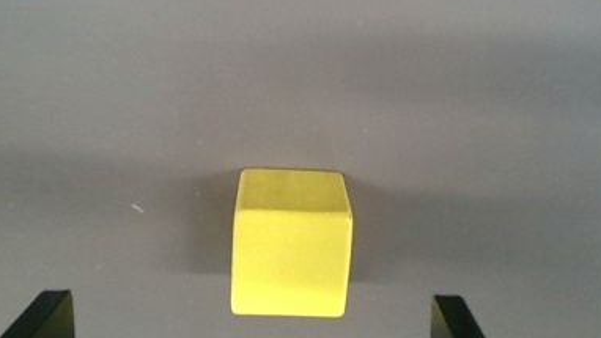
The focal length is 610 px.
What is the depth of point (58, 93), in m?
0.284
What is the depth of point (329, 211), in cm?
25.5
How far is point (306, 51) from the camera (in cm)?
28.3
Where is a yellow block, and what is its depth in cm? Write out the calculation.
Pixel: (291, 213)
Edge pixels: (289, 315), (295, 169)
Span in the image = sqrt((295 - 289)**2 + (315 - 169)**2) = 146 px
Actual span ~ 6.6 cm
Depth = focal length * actual span / span in the image = 610 * 6.6 / 146 = 27.6 cm
